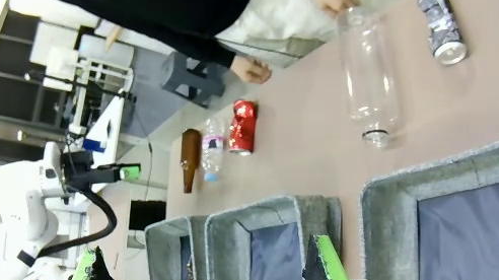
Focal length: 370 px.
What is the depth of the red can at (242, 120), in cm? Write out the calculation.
Physical span ≈ 12.6 cm
Edge pixels: (239, 154), (245, 101)
Span in pixels = √((245 - 239)² + (154 - 101)²) = 53 px
Depth = focal length × physical span / span in pixels = 370 × 12.6 / 53 = 88.0 cm
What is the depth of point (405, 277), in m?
0.44
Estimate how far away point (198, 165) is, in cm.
109.7
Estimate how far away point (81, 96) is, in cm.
506.3
